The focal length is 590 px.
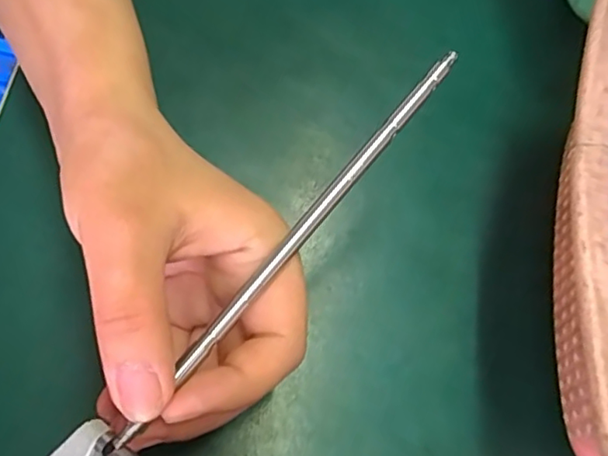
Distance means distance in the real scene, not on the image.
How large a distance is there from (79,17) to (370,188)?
14.1 centimetres

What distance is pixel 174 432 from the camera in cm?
17.1

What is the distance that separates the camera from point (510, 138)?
29.0 centimetres

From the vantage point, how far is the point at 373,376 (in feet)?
0.768

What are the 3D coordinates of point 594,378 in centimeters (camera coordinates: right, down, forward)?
(8.2, 4.3, 16.8)

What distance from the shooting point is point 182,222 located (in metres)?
0.177

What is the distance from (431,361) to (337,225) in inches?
2.85

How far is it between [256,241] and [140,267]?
3.8 cm

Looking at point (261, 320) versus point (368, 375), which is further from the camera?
point (368, 375)

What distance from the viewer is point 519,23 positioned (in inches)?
12.51

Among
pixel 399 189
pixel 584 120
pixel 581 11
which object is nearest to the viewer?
pixel 584 120

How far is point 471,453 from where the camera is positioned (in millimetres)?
228

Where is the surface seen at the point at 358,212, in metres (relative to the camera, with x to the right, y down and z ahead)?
(0.025, -0.007, 0.272)

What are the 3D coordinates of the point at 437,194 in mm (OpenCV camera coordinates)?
(61, -15, 274)

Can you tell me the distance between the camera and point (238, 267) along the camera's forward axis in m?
0.184

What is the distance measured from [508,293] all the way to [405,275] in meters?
0.044

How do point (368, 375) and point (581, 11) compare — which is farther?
point (581, 11)

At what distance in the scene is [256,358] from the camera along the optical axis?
6.83 inches

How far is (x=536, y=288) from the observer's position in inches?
9.97

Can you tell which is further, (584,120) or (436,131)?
(436,131)

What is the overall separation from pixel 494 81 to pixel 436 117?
37 millimetres

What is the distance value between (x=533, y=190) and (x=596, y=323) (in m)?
0.118

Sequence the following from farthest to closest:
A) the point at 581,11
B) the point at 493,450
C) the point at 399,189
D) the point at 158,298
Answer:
the point at 581,11
the point at 399,189
the point at 493,450
the point at 158,298
